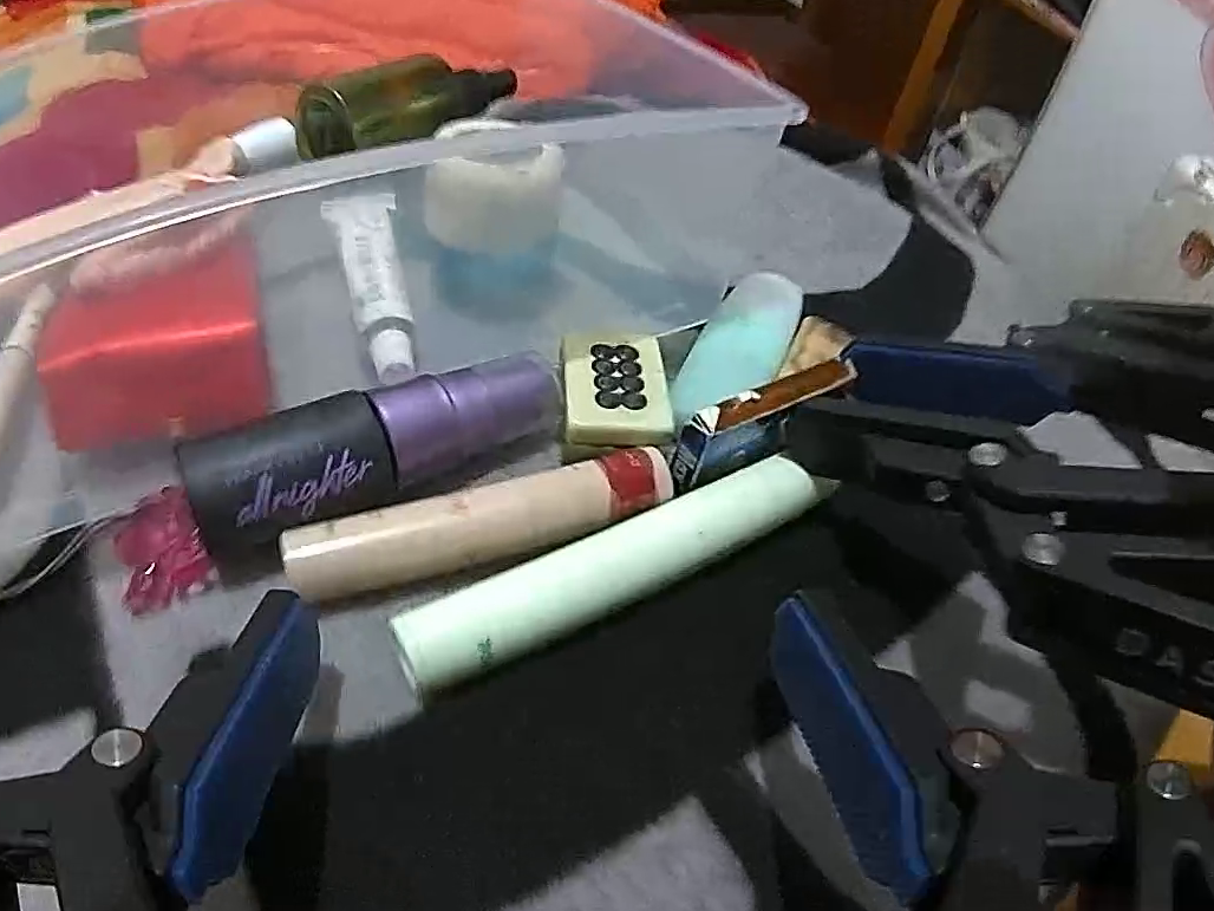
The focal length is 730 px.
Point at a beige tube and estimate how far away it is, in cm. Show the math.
Location: (476, 522)
Edges: (285, 575), (659, 485)
Apparent size = √((659 − 285)² + (575 − 485)²) = 385 px
Physical size ≈ 8.0 cm
Distance from the camera = focal length × physical size / apparent size = 730 × 8.0 / 385 = 15.2 cm
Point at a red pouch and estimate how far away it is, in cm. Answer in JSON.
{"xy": [152, 356], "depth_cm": 12.7}
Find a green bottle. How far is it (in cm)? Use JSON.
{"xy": [405, 103], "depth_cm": 23.8}
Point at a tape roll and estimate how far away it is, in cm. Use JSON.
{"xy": [488, 193], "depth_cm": 14.1}
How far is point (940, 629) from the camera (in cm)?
14.6
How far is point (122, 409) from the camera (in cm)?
13.1
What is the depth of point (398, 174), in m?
0.13
